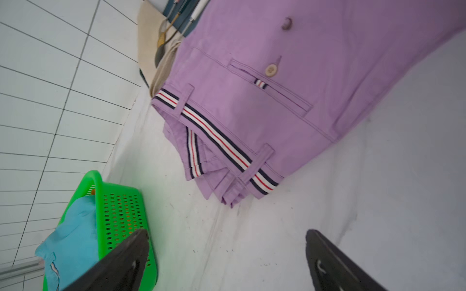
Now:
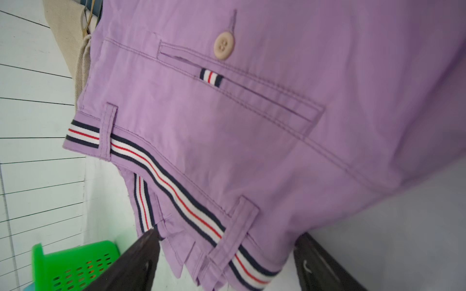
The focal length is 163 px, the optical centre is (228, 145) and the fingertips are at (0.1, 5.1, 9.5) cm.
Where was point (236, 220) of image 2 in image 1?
[260, 155]
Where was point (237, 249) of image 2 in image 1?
[257, 171]
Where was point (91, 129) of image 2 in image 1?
[173, 97]
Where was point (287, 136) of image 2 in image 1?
[294, 117]
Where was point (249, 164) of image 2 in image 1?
[272, 128]
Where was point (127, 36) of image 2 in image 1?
[211, 50]
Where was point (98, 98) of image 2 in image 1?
[183, 80]
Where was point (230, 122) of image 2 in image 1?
[265, 106]
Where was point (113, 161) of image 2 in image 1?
[179, 120]
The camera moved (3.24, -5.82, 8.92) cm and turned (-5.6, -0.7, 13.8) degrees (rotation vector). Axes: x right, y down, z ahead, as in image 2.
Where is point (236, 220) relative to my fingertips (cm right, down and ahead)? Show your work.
In image 1: (260, 155)
Lens distortion: small
Corrected for the turn = (260, 155) rotated by (5.6, 0.7, -13.8) degrees = (262, 131)
Parallax in y = 131 − 220 = -89 px
Pixels from centre = 131 − 145 = -14 px
Depth = (focal length × move down − pixels from centre × move ahead) / parallax = (163 × (-5.82) − (-14) × 8.92) / (-89) = (-948.66 − (-124.88)) / (-89) = -823.78 / (-89) = 9.3 cm
Right of the camera ≈ 0.4 cm
Down from the camera ≈ 4.0 cm
From the fingertips = (right, down, depth) − fingertips = (0.4, 4.0, 9.3) − (0.1, 5.1, 9.5) = (0.3, -1.1, -0.2) cm
Between the fingers? maybe
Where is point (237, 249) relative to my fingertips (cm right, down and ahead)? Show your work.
In image 1: (257, 171)
Lens distortion: small
Corrected for the turn = (257, 171) rotated by (5.6, 0.7, -13.8) degrees = (262, 147)
Parallax in y = 147 − 249 = -102 px
Pixels from centre = 147 − 145 = 2 px
Depth = (focal length × move down − pixels from centre × move ahead) / parallax = (163 × (-5.82) − 2 × 8.92) / (-102) = (-948.66 − 17.84) / (-102) = -966.5 / (-102) = 9.5 cm
Right of the camera ≈ 0.5 cm
Down from the camera ≈ 5.6 cm
From the fingertips = (right, down, depth) − fingertips = (0.5, 5.6, 9.5) − (0.1, 5.1, 9.5) = (0.4, 0.5, 0.0) cm
Between the fingers? yes
